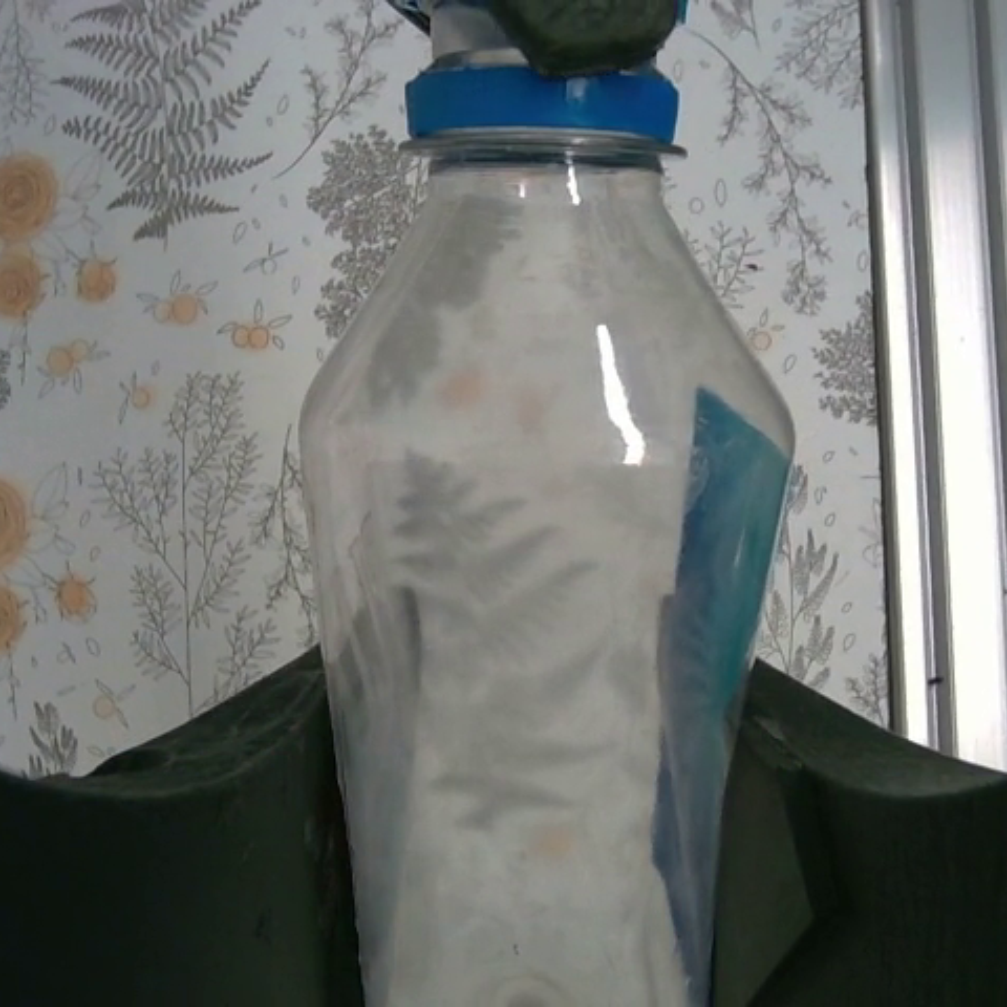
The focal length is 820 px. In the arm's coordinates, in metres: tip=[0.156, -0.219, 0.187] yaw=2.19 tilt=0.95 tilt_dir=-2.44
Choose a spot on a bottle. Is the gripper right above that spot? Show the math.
Bottle: at (546, 429)
Going straight down, the gripper lands at: (538, 608)
Offset right in the picture ≈ 0.010 m
Offset up in the picture ≈ 0.020 m
Picture right, in the arm's axes = (cos(yaw), sin(yaw)) = (cos(2.19), sin(2.19)) = (-0.580, 0.814)
Picture up, in the arm's axes = (-sin(yaw), cos(yaw)) = (-0.814, -0.580)
Move = offset right × picture right + offset up × picture up = 0.010 × (-0.580, 0.814) + 0.020 × (-0.814, -0.580) = (-0.022, -0.003) m
Goal = tip + move = (0.156, -0.219) + (-0.022, -0.003) = (0.134, -0.222) m
Distance to move = √((-0.022)² + (-0.003)²) = 0.022 m
Lined up (within 0.02 m)? 0.022 ≥ 0.02, so no
